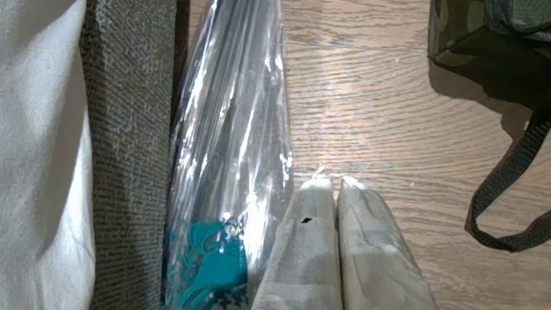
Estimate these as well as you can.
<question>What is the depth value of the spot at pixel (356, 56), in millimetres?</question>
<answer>630</answer>
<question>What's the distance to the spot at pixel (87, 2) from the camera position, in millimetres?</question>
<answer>311</answer>
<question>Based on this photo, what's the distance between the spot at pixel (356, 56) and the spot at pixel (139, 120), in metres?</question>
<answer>0.304</answer>
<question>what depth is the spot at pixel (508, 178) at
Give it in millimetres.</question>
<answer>603</answer>
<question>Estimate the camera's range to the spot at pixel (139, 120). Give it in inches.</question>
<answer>15.8</answer>
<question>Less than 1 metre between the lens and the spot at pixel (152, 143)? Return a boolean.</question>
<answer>True</answer>
